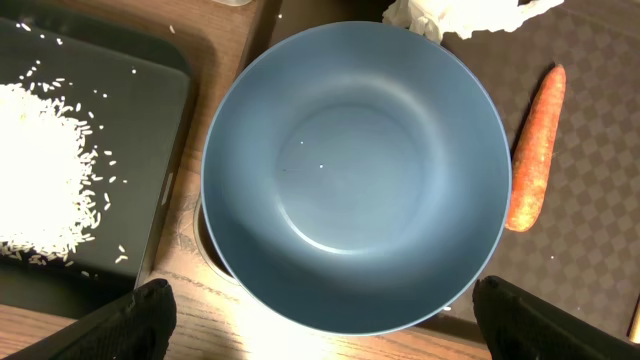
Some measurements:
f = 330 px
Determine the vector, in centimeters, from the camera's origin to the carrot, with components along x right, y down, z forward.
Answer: [16.1, -2.2, 24.4]
